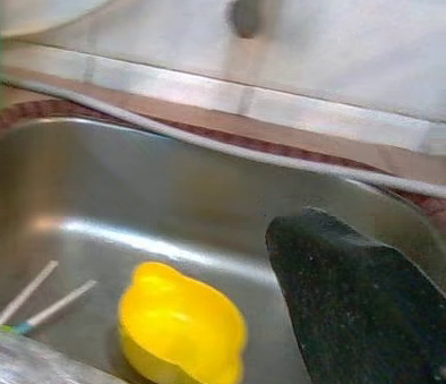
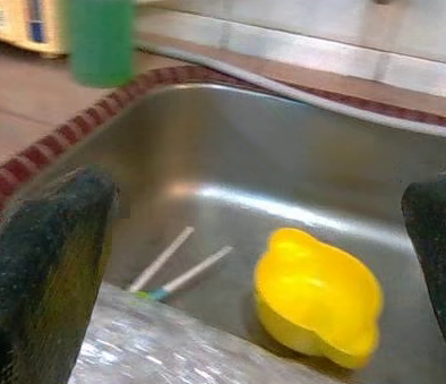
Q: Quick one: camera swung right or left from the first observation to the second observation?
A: left
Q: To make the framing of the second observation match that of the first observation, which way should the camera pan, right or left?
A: right
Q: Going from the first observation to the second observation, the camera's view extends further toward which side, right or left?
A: left
